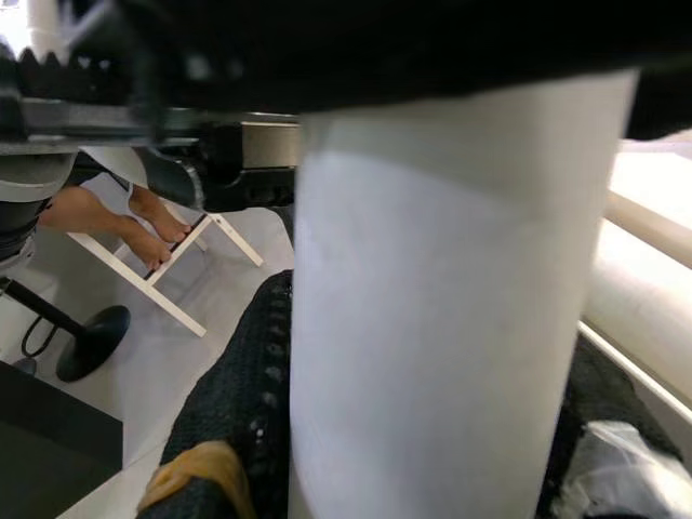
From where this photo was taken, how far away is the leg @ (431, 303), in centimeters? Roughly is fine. It's 6 cm away.
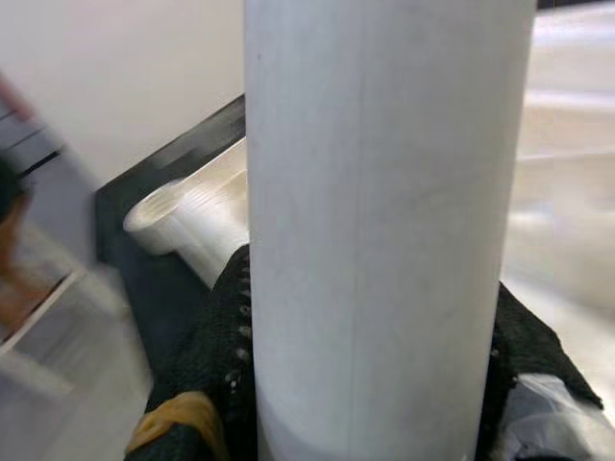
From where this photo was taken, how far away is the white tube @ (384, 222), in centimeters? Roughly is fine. It's 5 cm away.
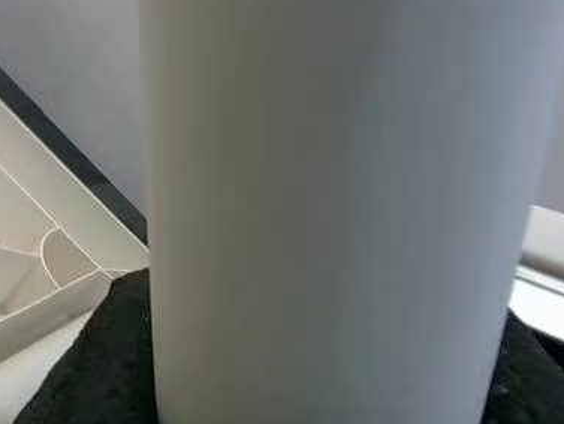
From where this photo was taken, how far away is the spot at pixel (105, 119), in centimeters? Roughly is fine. It's 51 cm away.
